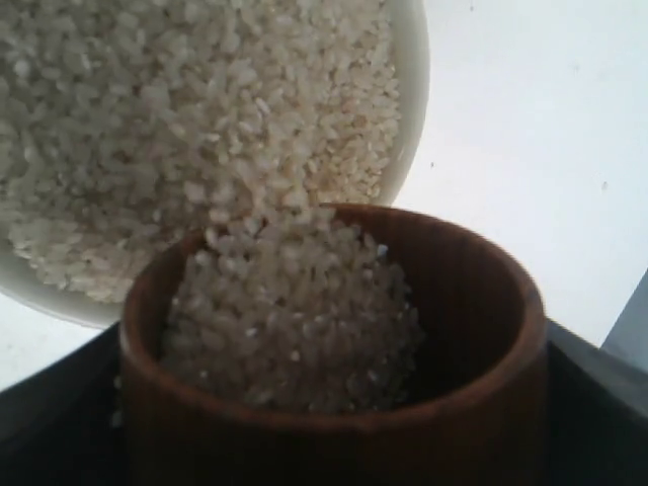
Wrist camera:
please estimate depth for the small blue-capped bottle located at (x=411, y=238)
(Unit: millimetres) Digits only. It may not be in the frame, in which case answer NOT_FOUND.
NOT_FOUND

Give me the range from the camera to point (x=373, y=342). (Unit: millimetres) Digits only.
112

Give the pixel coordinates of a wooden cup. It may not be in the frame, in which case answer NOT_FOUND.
(x=476, y=305)

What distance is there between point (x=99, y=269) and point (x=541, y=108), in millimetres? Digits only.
205

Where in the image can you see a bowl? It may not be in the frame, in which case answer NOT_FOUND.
(x=410, y=91)

